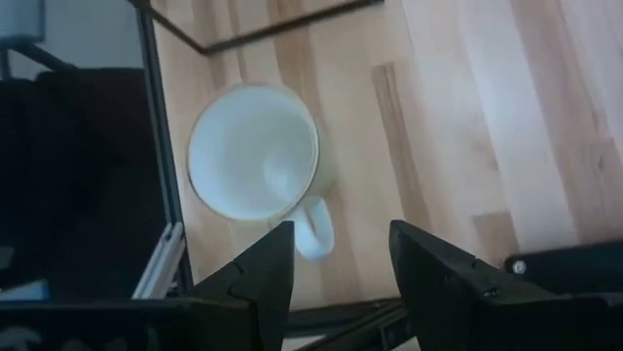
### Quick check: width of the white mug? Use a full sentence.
The real width of the white mug is roughly 0.08 m.

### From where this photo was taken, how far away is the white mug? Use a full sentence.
The depth of the white mug is 0.32 m.

